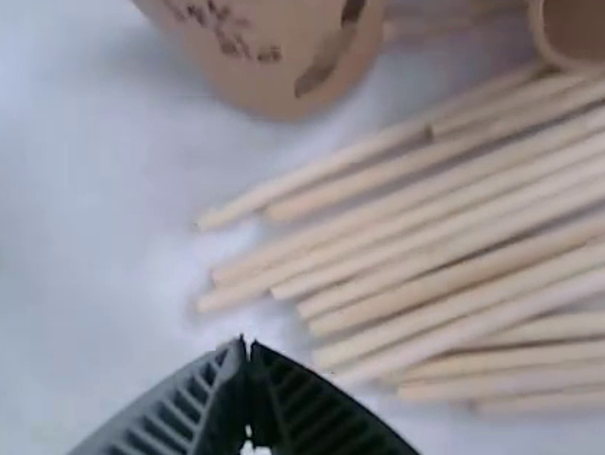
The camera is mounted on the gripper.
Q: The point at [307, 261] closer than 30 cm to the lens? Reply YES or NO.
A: YES.
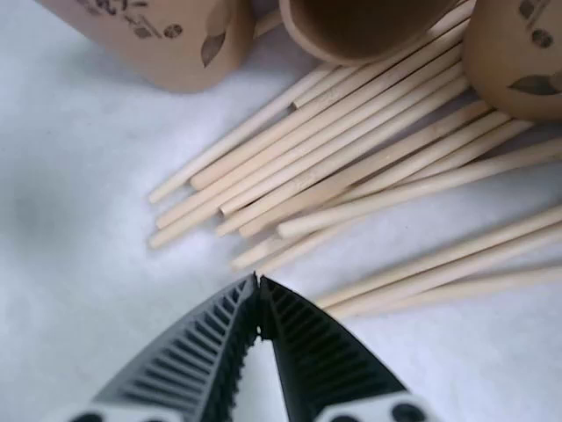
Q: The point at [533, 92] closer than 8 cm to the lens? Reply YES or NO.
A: NO.
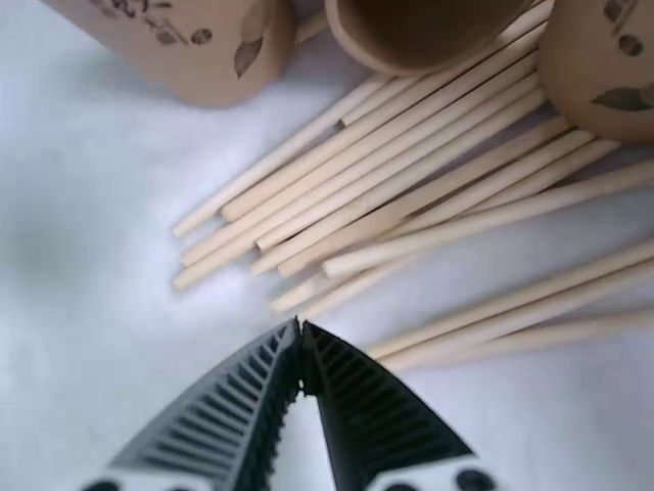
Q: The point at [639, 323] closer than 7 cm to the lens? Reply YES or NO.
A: NO.
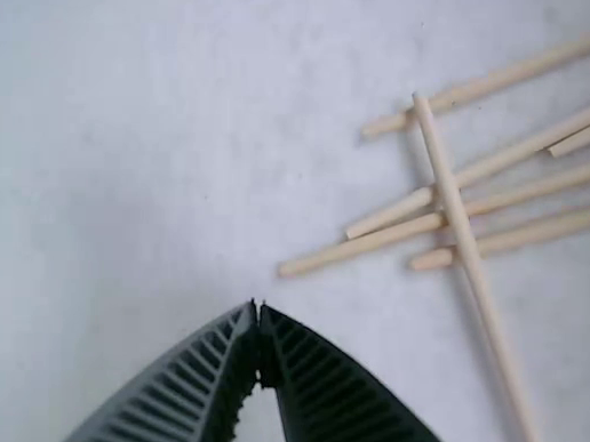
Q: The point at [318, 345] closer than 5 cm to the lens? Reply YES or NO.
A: NO.
